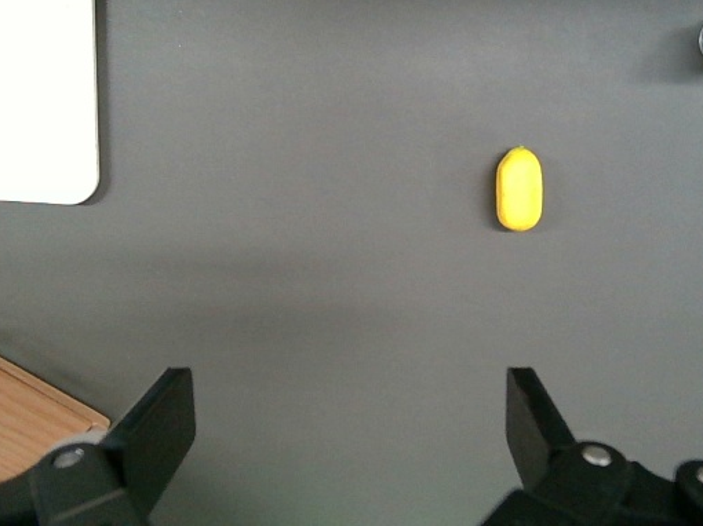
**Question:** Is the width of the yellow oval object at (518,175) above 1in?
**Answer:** yes

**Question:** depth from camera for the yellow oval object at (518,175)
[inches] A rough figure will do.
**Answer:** 21in

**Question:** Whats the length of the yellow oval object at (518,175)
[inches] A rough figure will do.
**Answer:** 3in

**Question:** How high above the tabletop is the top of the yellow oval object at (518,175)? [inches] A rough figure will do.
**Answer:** 2in

